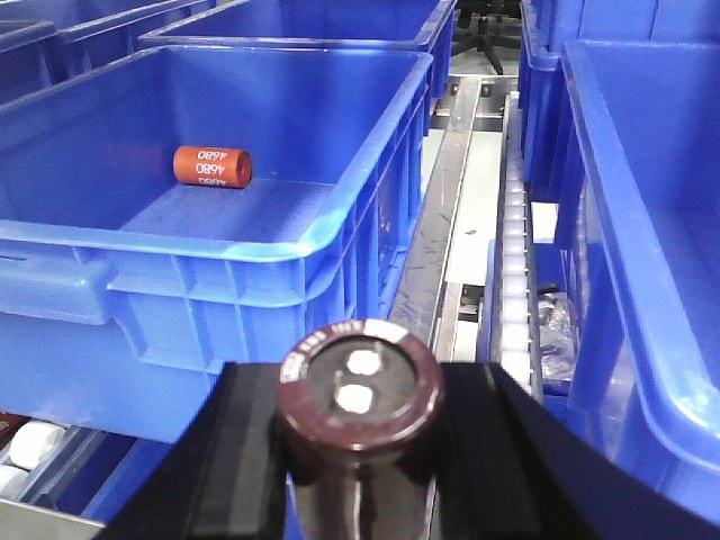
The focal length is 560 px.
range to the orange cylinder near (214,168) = 671 mm
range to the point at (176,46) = 641 mm
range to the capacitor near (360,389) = 94 mm
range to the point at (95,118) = 547 mm
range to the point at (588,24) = 555 mm
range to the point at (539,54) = 588 mm
